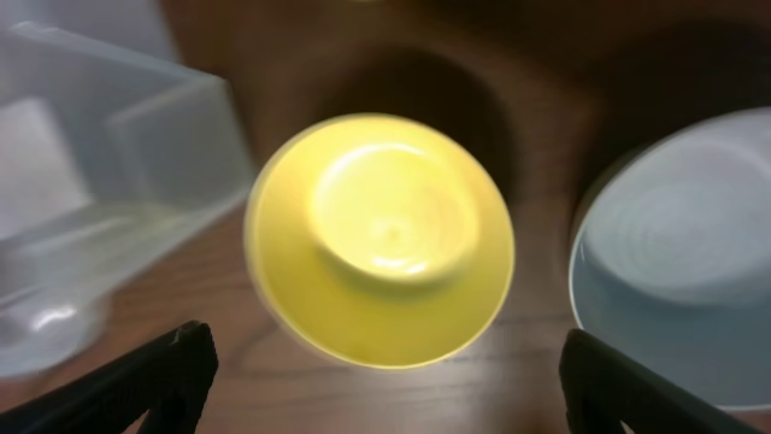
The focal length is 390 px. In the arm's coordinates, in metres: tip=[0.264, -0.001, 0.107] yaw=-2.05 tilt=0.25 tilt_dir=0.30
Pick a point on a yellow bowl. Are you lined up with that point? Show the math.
Yellow bowl: pixel (378, 242)
Going straight down, the gripper lands at: (423, 225)
Offset right in the picture ≈ -0.024 m
Offset up in the picture ≈ -0.012 m
Picture right, in the arm's axes = (cos(yaw), sin(yaw)) = (cos(-2.05), sin(-2.05)) = (-0.461, -0.887)
Picture up, in the arm's axes = (-sin(yaw), cos(yaw)) = (0.887, -0.461)
Move = offset right × picture right + offset up × picture up = -0.024 × (-0.461, -0.887) + (-0.012) × (0.887, -0.461) = (0.000, 0.027) m
Target = tip + move = (0.264, -0.001) + (0.000, 0.027) = (0.264, 0.026) m
Length of the move = √(0.000² + 0.027²) = 0.027 m
Lined up (within 0.02 m)? 0.027 ≥ 0.02, so no
